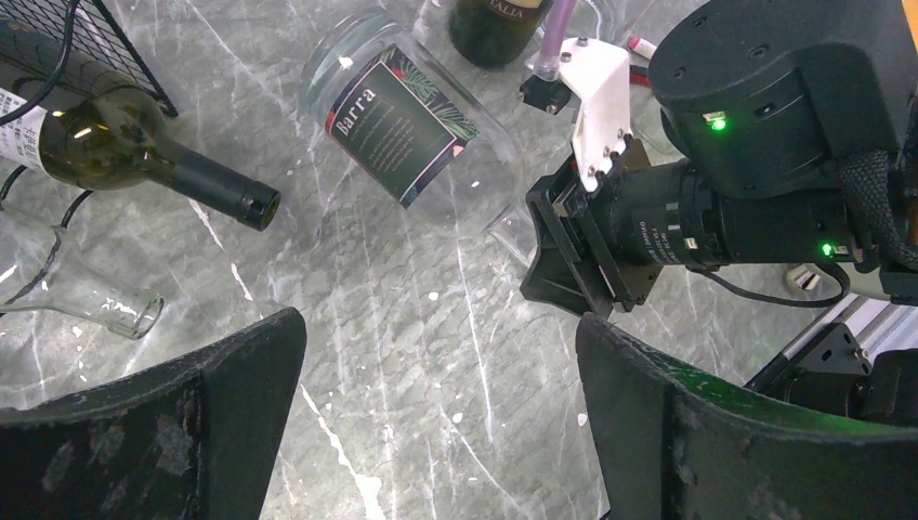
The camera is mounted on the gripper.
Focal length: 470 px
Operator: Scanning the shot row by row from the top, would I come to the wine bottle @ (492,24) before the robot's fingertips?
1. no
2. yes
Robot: 2.
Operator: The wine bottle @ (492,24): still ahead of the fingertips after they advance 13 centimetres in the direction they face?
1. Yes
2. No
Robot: 1.
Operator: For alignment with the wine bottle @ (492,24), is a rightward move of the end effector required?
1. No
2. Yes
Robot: 2.
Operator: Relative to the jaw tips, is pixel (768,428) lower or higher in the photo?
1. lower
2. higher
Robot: 1.
